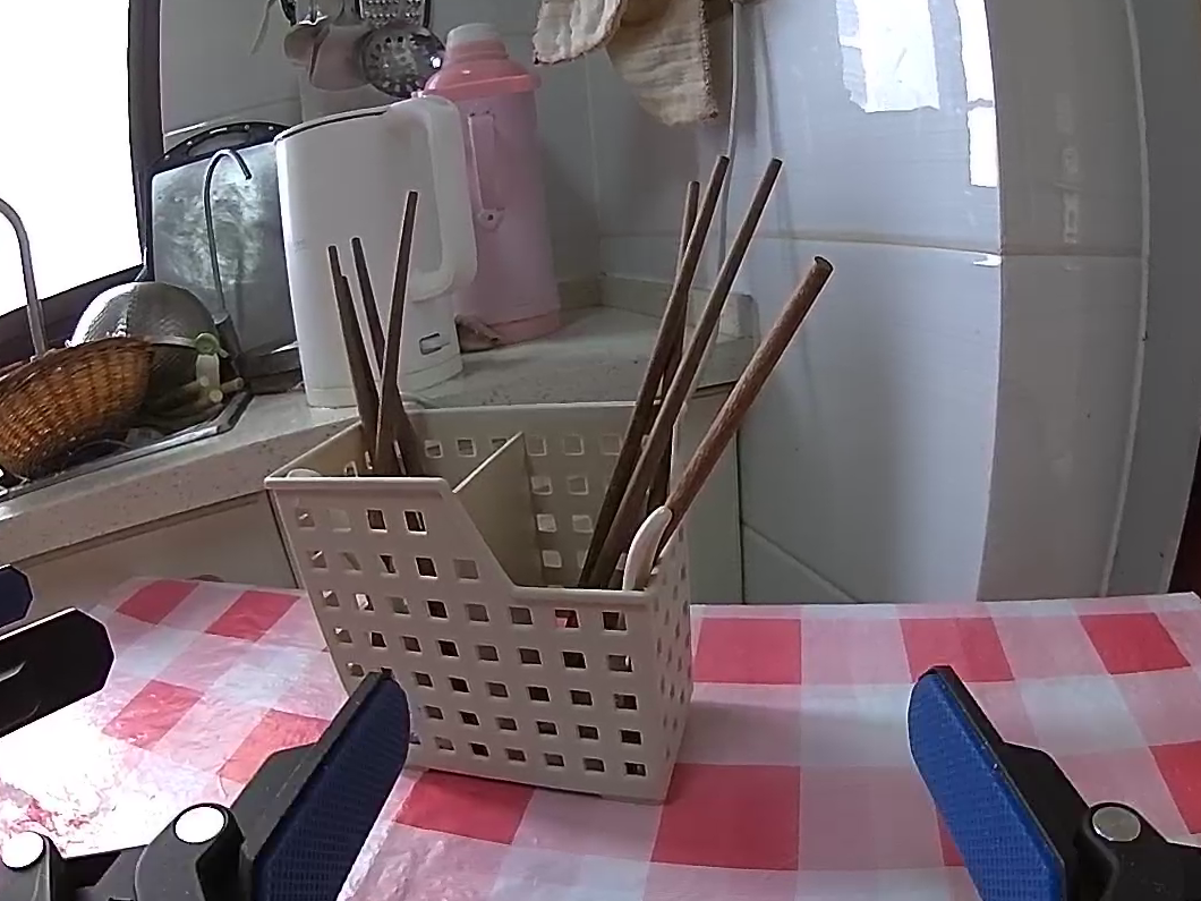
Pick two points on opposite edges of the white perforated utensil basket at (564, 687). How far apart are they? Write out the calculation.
Actual size ≈ 15.9 cm
Opposite edges: (472, 409), (488, 776)
Apparent size = sqrt((488 - 472)^2 + (776 - 409)^2) = 367 px
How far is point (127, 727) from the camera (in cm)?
30.8
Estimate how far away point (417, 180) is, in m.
0.512
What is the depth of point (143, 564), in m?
0.479
